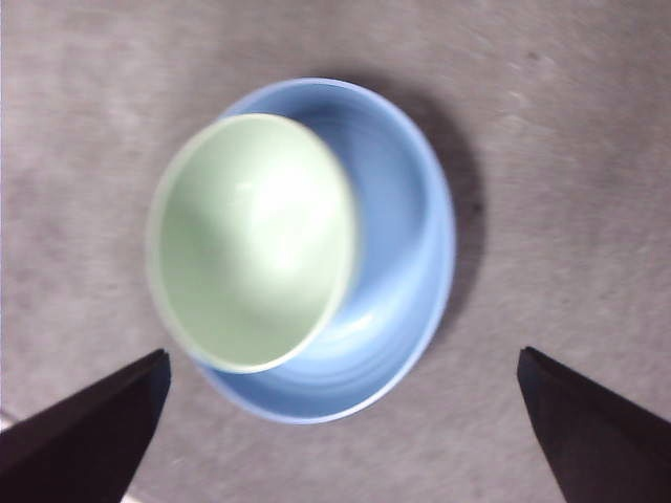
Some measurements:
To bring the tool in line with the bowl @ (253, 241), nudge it left.
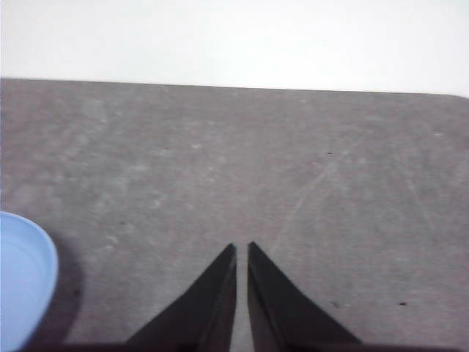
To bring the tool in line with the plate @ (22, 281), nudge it left.
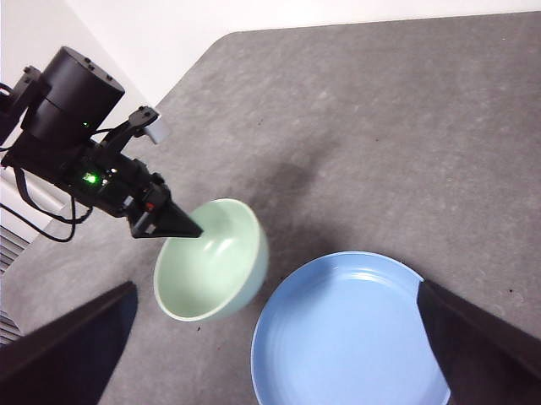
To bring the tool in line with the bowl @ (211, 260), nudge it left.
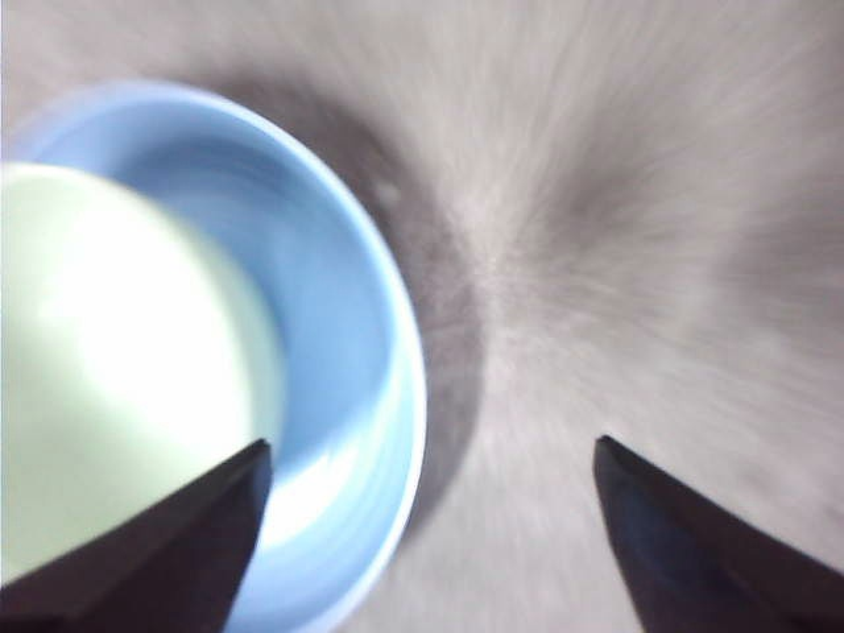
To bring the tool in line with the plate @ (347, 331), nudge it left.
